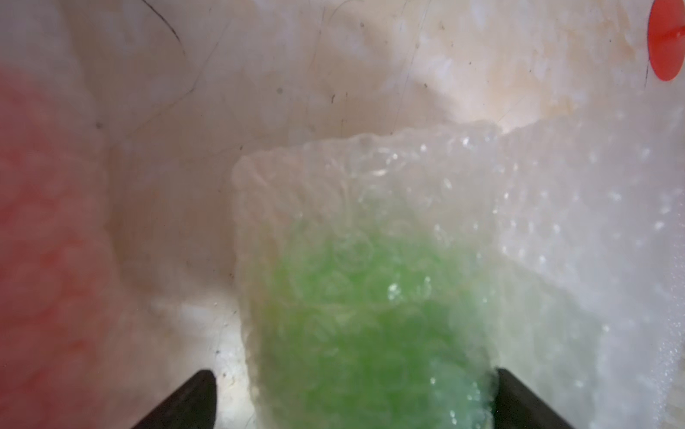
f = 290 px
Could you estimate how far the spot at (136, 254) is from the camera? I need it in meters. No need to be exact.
0.12

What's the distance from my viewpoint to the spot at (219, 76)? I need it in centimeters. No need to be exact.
12

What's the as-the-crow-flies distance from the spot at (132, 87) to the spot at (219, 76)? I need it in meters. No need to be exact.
0.03

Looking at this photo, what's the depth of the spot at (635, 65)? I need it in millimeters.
250

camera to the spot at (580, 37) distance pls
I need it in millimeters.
215

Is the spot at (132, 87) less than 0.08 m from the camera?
no

